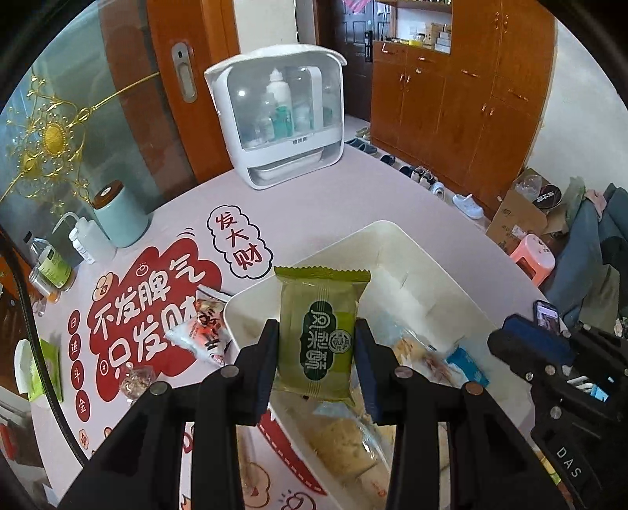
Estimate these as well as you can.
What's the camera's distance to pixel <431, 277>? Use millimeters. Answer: 282
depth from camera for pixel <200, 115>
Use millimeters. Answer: 450
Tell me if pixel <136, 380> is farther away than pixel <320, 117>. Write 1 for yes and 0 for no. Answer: 0
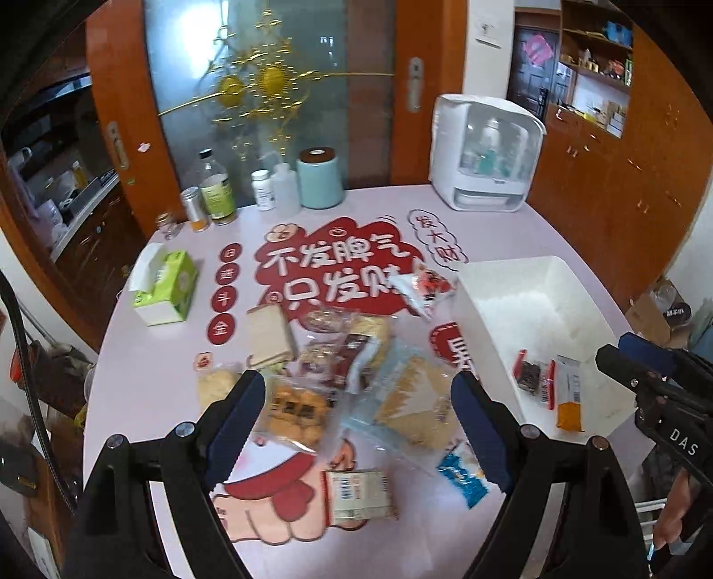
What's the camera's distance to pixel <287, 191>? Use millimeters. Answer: 590
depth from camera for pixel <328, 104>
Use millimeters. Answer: 558
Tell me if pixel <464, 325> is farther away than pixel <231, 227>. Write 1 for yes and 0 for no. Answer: 0
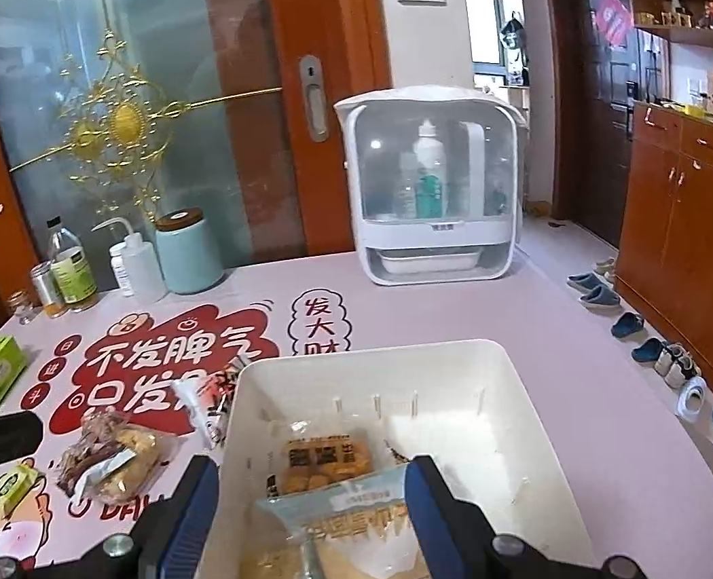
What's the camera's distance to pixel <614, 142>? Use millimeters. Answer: 2374
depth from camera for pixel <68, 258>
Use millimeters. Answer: 650
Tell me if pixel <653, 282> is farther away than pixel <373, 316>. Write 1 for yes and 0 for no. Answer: 1
